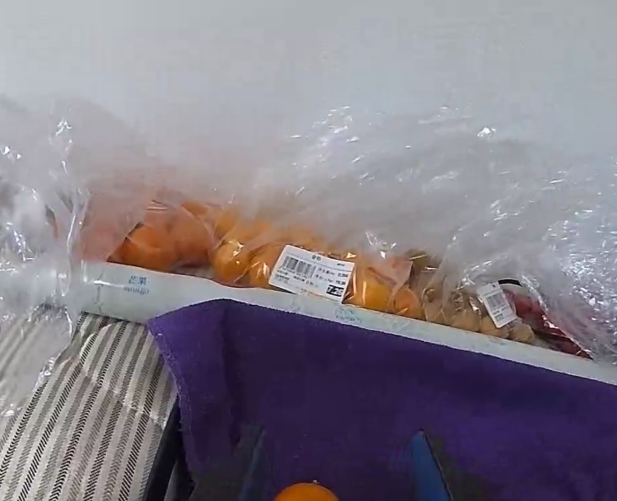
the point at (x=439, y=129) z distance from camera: 36 cm.
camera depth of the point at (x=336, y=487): 17 cm.
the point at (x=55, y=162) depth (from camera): 17 cm.
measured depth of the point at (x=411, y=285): 33 cm.
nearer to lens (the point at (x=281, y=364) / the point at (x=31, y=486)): The point at (x=31, y=486).
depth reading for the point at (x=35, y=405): 17 cm.
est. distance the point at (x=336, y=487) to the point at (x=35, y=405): 16 cm.
